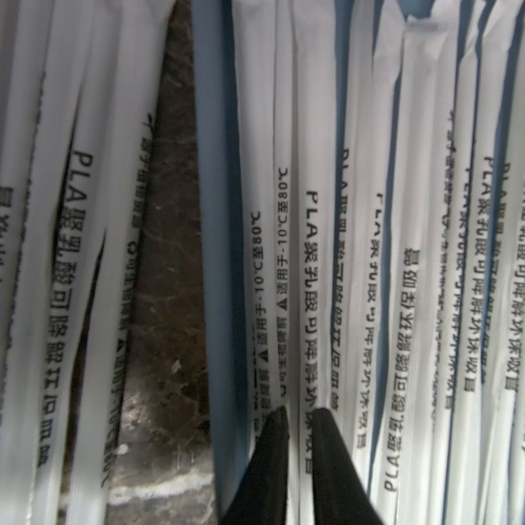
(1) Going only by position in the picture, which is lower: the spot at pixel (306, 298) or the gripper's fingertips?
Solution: The gripper's fingertips.
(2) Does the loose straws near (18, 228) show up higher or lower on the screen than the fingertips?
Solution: Higher.
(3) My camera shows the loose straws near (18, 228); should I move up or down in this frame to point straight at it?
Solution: Up.
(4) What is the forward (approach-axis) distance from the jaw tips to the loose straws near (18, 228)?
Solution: 1.7cm.
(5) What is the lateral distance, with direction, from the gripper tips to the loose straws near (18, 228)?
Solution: 8.0cm left.
